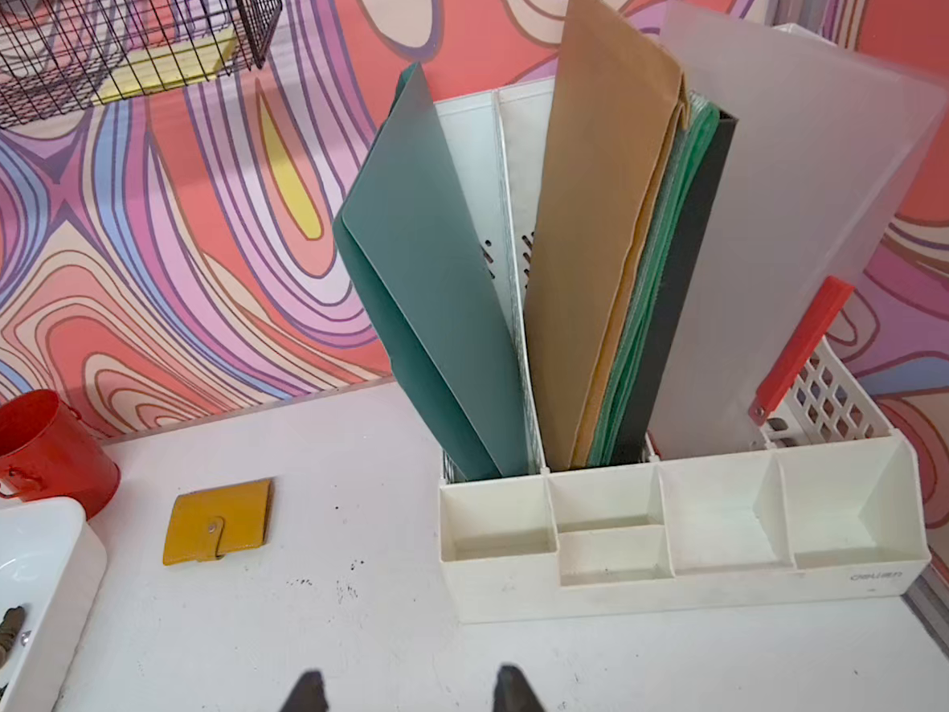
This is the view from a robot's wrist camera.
[request] If a robot misplaced the red cup onto the yellow wallet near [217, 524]'s location, which direction in the image fixes it, left or right?
A. left B. right
[reply] A
[request] Which direction, left or right, is a sideways-moving arm going if it passes over the red cup before the yellow wallet?
A. left B. right
[reply] B
